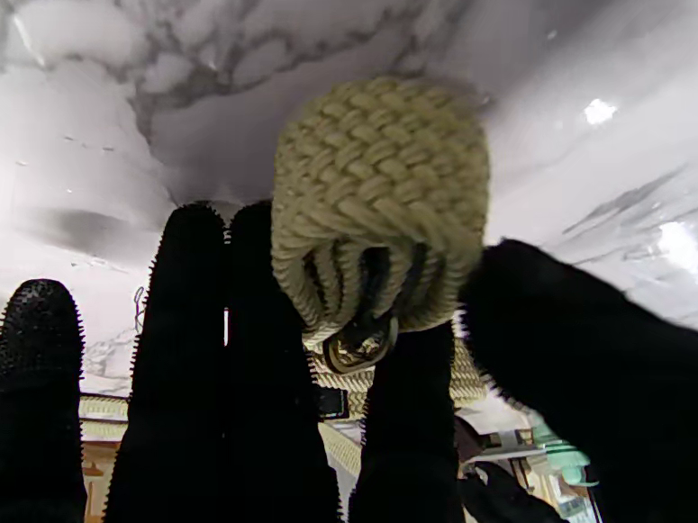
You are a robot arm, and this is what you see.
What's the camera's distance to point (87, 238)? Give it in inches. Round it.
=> 5 inches from the camera.
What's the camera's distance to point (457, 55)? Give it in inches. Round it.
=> 4 inches from the camera.
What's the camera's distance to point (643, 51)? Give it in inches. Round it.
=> 4 inches from the camera.
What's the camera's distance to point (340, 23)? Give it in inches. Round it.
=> 3 inches from the camera.
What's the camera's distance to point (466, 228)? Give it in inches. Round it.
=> 3 inches from the camera.
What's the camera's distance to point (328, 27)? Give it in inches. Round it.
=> 3 inches from the camera.
